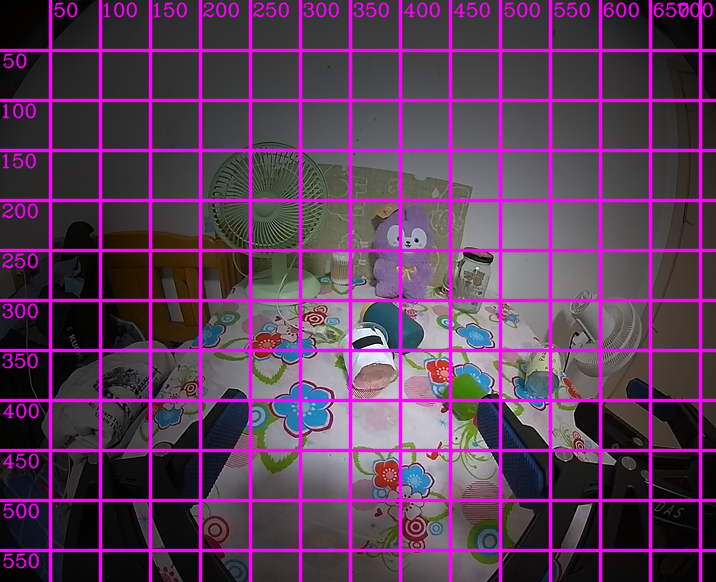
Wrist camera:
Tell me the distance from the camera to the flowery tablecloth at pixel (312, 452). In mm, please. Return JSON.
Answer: {"answer_mm": 281}
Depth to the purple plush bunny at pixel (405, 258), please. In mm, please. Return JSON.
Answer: {"answer_mm": 591}
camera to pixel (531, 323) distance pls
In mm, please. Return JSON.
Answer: {"answer_mm": 809}
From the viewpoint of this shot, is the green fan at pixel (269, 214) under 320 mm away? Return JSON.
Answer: {"answer": false}
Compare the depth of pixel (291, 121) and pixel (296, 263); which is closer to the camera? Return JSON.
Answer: {"answer": "pixel (291, 121)"}
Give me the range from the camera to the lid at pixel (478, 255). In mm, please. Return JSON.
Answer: {"answer_mm": 550}
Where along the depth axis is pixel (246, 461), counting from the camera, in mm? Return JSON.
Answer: {"answer_mm": 256}
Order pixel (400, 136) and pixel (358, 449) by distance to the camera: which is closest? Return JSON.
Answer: {"answer": "pixel (358, 449)"}
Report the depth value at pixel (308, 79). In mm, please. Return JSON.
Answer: {"answer_mm": 458}
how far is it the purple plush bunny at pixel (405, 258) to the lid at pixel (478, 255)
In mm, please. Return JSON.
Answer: {"answer_mm": 163}
